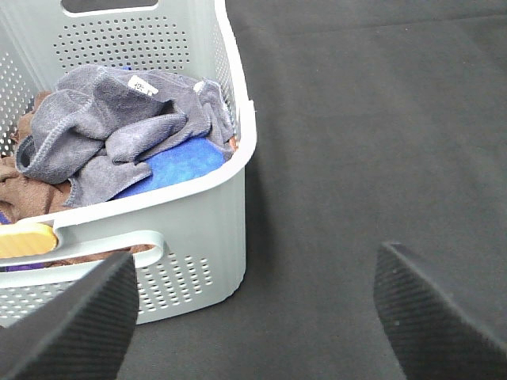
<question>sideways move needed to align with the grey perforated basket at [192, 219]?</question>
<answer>Left 3.5 cm</answer>
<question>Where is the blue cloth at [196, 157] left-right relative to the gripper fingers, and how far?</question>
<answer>Left 5.5 cm</answer>
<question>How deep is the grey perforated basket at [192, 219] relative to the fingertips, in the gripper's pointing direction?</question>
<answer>11.8 cm</answer>
